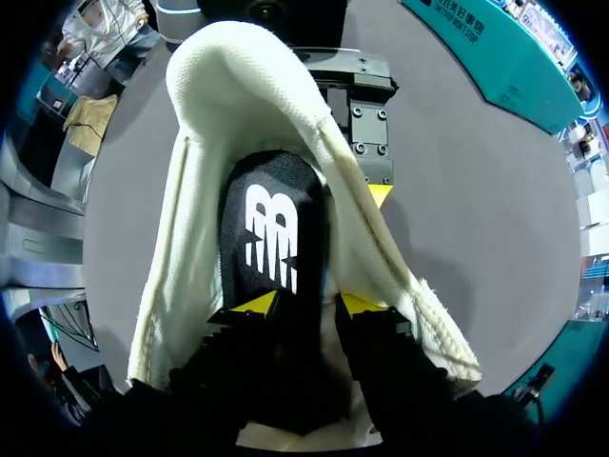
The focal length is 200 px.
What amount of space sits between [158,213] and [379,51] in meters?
0.31

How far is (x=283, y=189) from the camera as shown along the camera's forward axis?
10.7cm

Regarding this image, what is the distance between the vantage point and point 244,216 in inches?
4.22

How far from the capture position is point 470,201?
0.14m

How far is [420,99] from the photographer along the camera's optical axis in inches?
6.28

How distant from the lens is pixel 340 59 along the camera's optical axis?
80mm

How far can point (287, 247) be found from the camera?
108mm

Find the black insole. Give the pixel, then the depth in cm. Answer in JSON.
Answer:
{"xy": [271, 228], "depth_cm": 10.7}

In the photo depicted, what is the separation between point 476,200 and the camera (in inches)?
5.44

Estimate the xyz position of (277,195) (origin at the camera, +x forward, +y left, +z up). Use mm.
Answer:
(107, 17, 13)

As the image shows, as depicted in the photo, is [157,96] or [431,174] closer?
[431,174]

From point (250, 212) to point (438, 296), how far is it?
151 millimetres

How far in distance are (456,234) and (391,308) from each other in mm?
106

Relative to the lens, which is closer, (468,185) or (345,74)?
(345,74)

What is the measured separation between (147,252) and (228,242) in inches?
4.82

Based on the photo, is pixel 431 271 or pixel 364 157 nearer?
pixel 364 157

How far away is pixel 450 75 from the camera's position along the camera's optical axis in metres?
0.17

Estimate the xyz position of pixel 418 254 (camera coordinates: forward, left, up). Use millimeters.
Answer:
(135, -83, -27)
